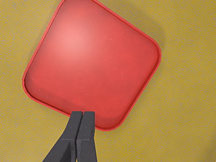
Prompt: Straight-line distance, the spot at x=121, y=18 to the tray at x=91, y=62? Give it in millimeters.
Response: approx. 79mm

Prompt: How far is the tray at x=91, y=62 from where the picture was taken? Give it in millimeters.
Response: approx. 313mm

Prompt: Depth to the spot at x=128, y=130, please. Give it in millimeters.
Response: approx. 360mm

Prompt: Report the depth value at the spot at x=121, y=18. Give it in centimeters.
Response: approx. 29.8cm

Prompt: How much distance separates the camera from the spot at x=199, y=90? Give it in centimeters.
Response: approx. 37.0cm

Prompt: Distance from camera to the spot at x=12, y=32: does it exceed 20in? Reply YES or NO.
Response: NO

